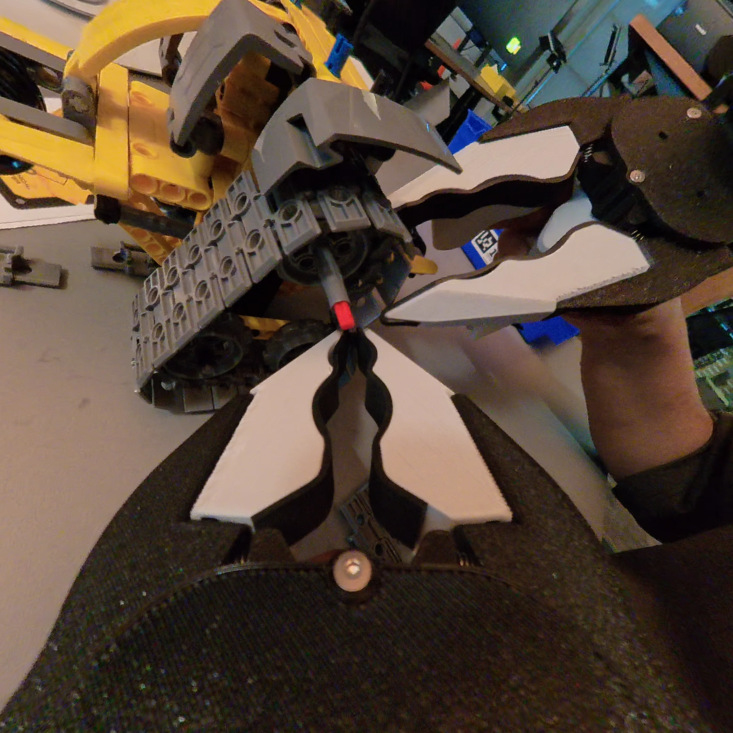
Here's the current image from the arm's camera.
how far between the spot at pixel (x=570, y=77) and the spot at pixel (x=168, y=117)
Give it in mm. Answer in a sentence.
The estimated distance from the spot at pixel (x=168, y=117) to the spot at pixel (x=570, y=77) is 6909 millimeters.

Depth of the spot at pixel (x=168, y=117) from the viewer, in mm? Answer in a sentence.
The picture puts the spot at pixel (x=168, y=117) at a depth of 89 millimeters.

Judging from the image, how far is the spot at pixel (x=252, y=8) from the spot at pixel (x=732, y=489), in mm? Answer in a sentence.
From the spot at pixel (x=252, y=8) to the spot at pixel (x=732, y=489) it is 379 millimeters.

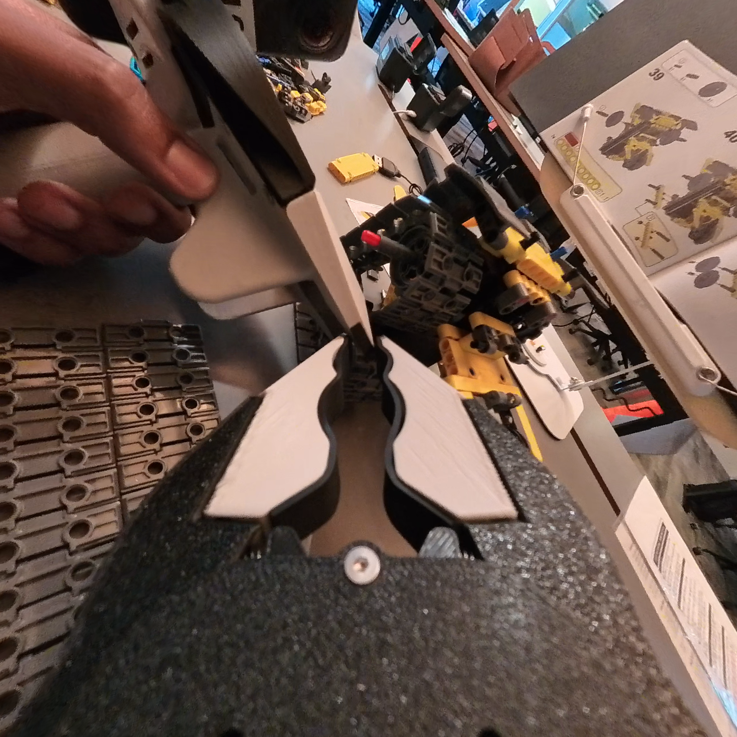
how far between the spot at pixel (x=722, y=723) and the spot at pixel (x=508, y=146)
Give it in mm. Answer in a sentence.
The estimated distance from the spot at pixel (x=508, y=146) to the spot at pixel (x=722, y=723) is 2038 millimeters.

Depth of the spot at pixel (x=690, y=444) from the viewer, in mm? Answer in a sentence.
The picture puts the spot at pixel (x=690, y=444) at a depth of 4285 millimeters.

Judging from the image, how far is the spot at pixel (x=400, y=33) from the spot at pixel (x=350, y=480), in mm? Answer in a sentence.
From the spot at pixel (x=400, y=33) to the spot at pixel (x=350, y=480) it is 3472 millimeters.

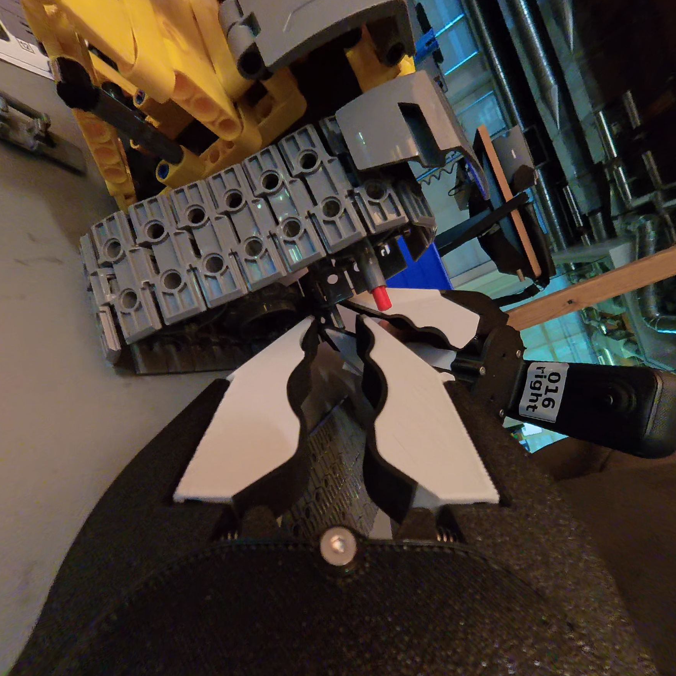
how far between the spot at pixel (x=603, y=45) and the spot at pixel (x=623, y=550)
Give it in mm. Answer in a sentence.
The estimated distance from the spot at pixel (x=623, y=550) to the spot at pixel (x=603, y=45) is 5161 millimeters.

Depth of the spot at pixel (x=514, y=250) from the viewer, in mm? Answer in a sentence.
The picture puts the spot at pixel (x=514, y=250) at a depth of 1614 millimeters.

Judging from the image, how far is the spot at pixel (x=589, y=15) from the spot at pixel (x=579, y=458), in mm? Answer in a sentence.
From the spot at pixel (x=589, y=15) to the spot at pixel (x=579, y=458) it is 5172 millimeters.

